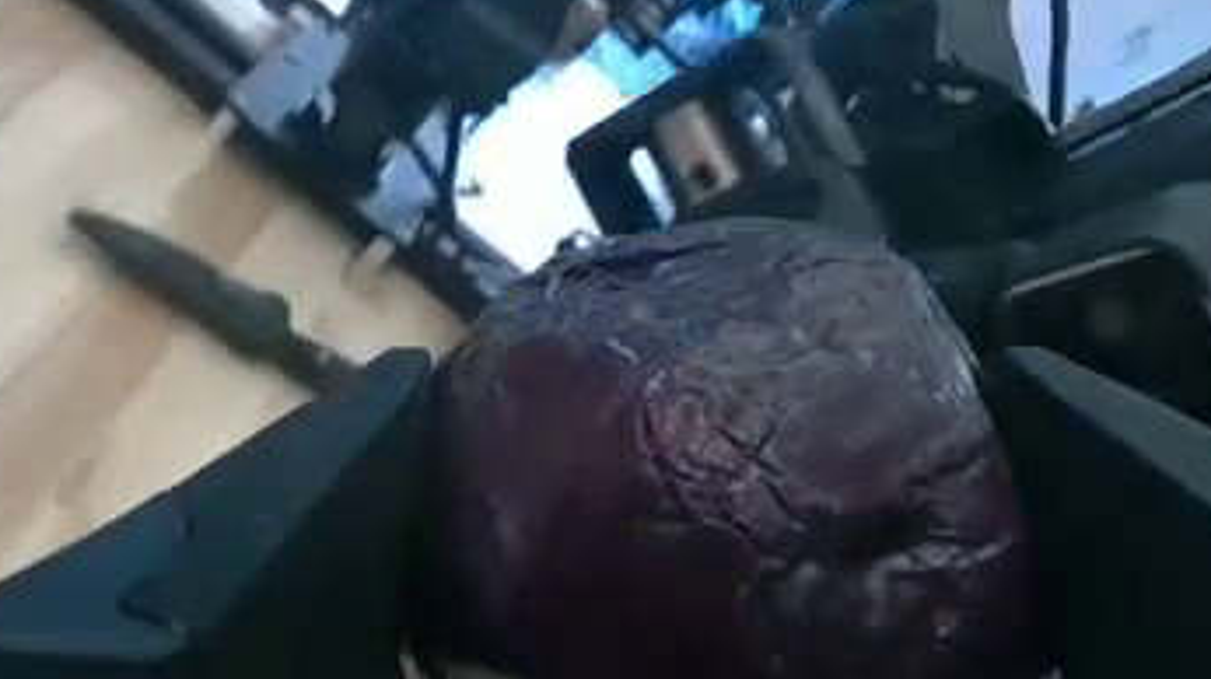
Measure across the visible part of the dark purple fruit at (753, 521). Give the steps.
Real span ≈ 4.8 cm
Edge pixels: (428, 521), (1023, 521)
Span in pixels = 1023 - 428 = 595 px
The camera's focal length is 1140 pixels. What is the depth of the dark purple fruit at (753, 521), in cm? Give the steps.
Distance = focal length × real span / span in pixels = 1140 × 4.8 / 595 = 9.2 cm
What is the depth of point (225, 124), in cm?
60.8
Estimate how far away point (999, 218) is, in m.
0.290
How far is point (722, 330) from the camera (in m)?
0.093
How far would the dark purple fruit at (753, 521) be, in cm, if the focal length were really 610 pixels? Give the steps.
Distance = focal length × real span / span in pixels = 610 × 4.8 / 595 = 4.9 cm
